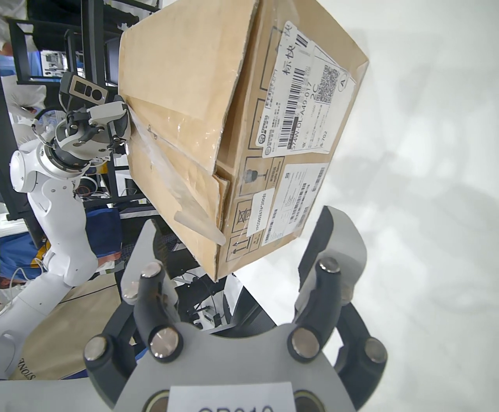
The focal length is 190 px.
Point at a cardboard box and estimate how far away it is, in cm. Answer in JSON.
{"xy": [245, 92], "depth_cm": 11.3}
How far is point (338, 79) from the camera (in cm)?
16.1
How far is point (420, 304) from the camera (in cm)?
19.2
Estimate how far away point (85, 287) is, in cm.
81.2
